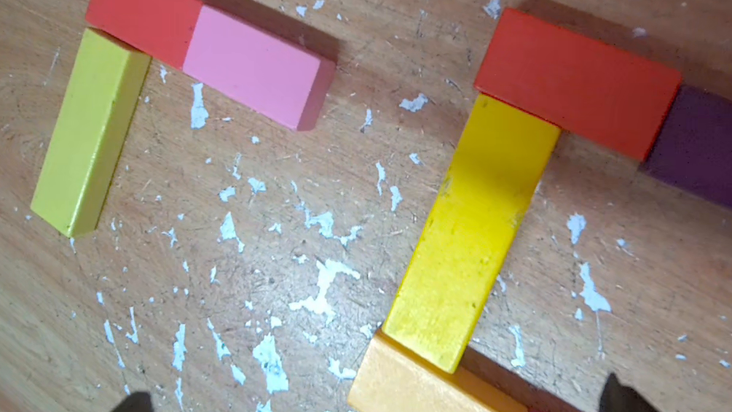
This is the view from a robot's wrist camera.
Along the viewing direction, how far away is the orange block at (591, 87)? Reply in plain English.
That's 6.3 inches.

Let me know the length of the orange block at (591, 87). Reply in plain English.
I'd say 2.3 inches.

